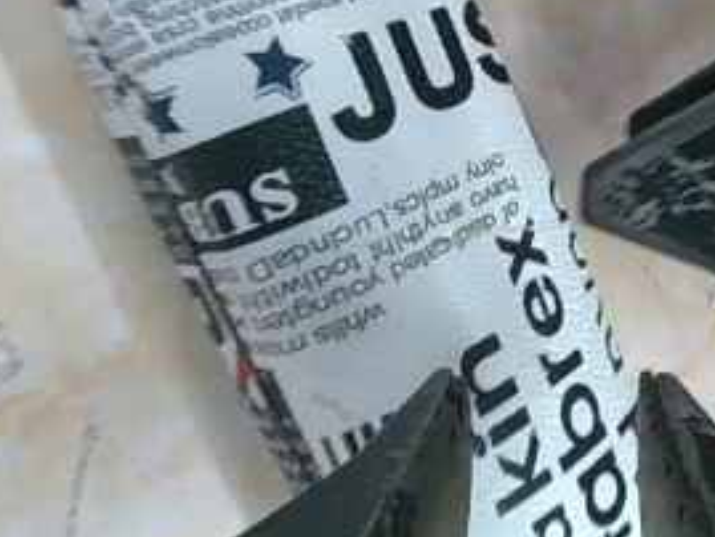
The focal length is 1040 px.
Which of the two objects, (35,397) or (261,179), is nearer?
(261,179)

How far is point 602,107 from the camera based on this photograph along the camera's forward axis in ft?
0.727

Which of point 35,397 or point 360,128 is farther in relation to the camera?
point 35,397

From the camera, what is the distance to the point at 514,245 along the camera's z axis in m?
0.173

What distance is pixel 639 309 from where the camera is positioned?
0.227m

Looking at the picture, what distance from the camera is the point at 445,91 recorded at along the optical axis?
167 mm

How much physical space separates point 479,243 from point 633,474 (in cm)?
5.5

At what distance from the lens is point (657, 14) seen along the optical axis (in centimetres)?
22.7

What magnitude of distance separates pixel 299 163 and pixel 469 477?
5.1cm

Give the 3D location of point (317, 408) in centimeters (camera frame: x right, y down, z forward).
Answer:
(-0.6, 2.1, 16.2)

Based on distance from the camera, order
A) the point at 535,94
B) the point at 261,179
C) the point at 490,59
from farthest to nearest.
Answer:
the point at 535,94, the point at 490,59, the point at 261,179

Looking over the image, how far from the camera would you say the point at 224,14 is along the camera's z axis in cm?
15.2

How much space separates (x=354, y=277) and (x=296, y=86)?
0.029m

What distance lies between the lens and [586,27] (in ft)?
0.720

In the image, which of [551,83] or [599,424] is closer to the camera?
[599,424]

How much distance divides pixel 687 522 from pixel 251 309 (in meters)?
0.084

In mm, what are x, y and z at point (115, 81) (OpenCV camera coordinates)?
(-34, -27, 157)

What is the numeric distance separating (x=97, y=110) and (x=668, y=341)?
0.429 feet

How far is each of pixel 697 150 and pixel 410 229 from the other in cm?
5.1

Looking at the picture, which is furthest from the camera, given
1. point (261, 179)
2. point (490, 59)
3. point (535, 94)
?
point (535, 94)

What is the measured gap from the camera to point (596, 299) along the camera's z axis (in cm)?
18.5

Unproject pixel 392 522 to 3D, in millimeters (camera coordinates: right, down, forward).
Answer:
(3, 23, 94)

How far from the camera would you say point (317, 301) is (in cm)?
15.8
